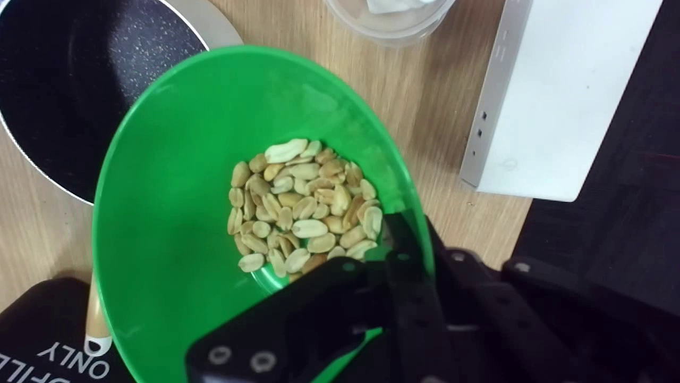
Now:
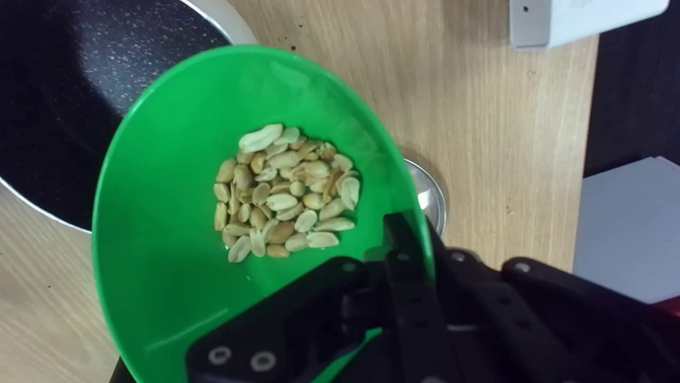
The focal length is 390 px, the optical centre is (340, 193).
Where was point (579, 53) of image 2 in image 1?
[513, 205]
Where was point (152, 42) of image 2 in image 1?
[173, 50]
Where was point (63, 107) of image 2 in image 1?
[78, 67]
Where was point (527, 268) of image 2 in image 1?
on the gripper
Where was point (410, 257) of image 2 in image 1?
on the gripper
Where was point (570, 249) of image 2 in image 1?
hidden
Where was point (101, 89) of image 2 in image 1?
[116, 67]
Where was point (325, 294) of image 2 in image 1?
on the gripper
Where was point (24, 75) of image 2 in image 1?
[59, 31]
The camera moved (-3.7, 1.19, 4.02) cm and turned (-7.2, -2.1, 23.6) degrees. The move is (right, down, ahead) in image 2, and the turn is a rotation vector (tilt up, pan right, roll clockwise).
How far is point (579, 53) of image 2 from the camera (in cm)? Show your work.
Match in image 1: (513, 205)
Lens distortion: small
Corrected for the turn = (513, 205) rotated by (7.2, 2.1, -23.6) degrees = (513, 81)
Disparity in x = 513 − 579 = -66 px
Pixels from centre = 513 − 340 = 173 px
Depth = (focal length × move right − pixels from centre × move ahead) / disparity = (390 × (-3.7) − 173 × 4.02) / (-66) = (-1443 − 695.46) / (-66) = -2138.46 / (-66) = 32.4 cm
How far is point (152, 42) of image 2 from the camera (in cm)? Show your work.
Match in image 1: (173, 50)
Lens distortion: small
Corrected for the turn = (173, 50) rotated by (7.2, 2.1, -23.6) degrees = (128, 76)
Disparity in y = 76 − 42 = 34 px
Pixels from centre = 76 − 193 = -117 px
Depth = (focal length × move down − pixels from centre × move ahead) / disparity = (390 × 1.19 − (-117) × 4.02) / 34 = (464.1 − (-470.34)) / 34 = 934.44 / 34 = 27.5 cm
